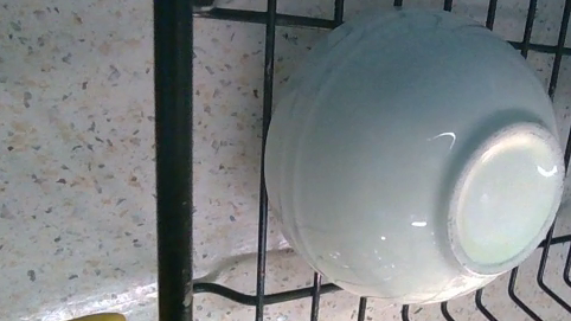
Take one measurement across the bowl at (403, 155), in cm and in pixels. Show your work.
True size ≈ 9.5 cm
Edge pixels: (384, 13), (439, 302)
Apparent size = sqrt((439 - 384)^2 + (302 - 13)^2) = 294 px
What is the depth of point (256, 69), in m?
0.183
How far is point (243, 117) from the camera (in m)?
0.185
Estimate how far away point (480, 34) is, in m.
0.146
